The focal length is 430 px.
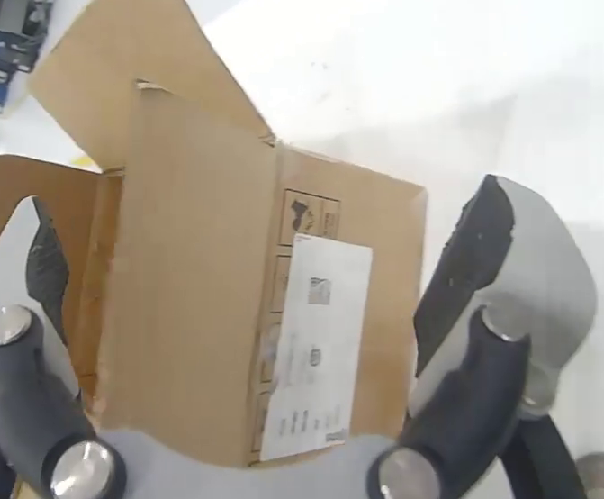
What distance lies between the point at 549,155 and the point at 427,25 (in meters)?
0.154

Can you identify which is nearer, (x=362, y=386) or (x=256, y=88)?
(x=362, y=386)

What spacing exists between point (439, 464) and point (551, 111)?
0.944ft

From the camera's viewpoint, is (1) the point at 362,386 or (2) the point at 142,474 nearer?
(2) the point at 142,474

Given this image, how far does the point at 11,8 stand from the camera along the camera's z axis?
4.159 meters

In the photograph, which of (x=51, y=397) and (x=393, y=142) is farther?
(x=393, y=142)

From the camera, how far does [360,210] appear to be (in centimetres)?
28.8

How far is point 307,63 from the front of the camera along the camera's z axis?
1.506 feet

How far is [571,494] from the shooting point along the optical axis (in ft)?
0.270

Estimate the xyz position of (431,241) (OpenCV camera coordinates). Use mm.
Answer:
(97, -5, 345)

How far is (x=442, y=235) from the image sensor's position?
0.340m

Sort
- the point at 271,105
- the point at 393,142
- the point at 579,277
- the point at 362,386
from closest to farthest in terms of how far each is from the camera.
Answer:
the point at 579,277, the point at 362,386, the point at 393,142, the point at 271,105

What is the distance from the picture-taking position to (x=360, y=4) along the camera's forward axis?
40.8 cm

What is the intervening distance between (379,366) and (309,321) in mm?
78

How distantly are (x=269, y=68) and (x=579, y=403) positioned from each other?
1.432 ft

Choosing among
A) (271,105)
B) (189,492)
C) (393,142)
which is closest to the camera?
(189,492)

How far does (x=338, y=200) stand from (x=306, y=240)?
3.6 centimetres

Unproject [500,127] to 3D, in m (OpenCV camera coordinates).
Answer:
(0.139, -0.085, 0.311)

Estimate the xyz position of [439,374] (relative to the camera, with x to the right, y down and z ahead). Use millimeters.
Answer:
(24, 22, 82)

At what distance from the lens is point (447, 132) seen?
340 millimetres

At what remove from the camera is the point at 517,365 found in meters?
0.078

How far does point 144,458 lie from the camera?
6.4 centimetres

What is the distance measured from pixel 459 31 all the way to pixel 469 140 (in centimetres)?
9.1
